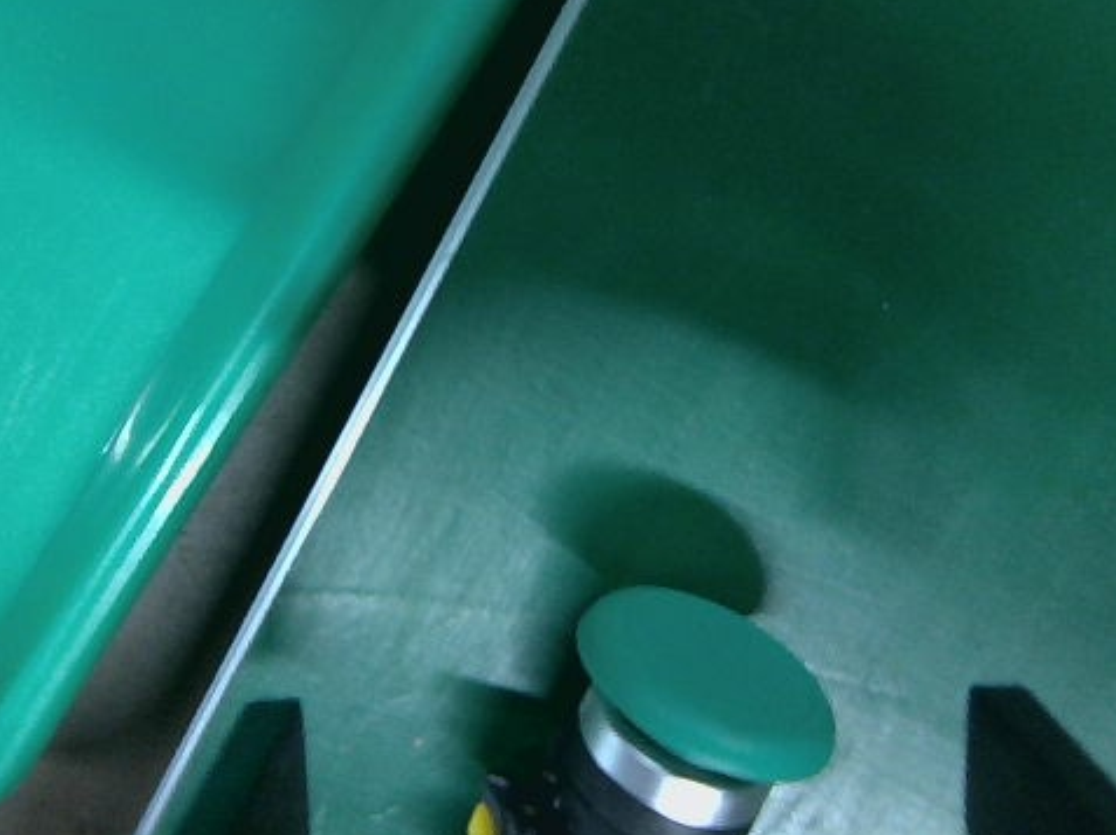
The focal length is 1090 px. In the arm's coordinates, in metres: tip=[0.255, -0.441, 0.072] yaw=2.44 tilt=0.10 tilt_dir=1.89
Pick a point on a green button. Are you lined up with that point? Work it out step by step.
Green button: pixel (696, 677)
Spot straight below the gripper: (627, 716)
Offset right in the picture ≈ 0.009 m
Offset up in the picture ≈ 0.008 m
Picture right, in the arm's axes = (cos(yaw), sin(yaw)) = (cos(2.44), sin(2.44)) = (-0.764, 0.645)
Picture up, in the arm's axes = (-sin(yaw), cos(yaw)) = (-0.645, -0.764)
Move = offset right × picture right + offset up × picture up = 0.009 × (-0.764, 0.645) + 0.008 × (-0.645, -0.764) = (-0.012, 0.000) m
Target = tip + move = (0.255, -0.441) + (-0.012, 0.000) = (0.243, -0.441) m
Distance to move = √((-0.012)² + 0.000²) = 0.012 m
Lined up (within 0.02 m)? 0.012 < 0.02, so yes
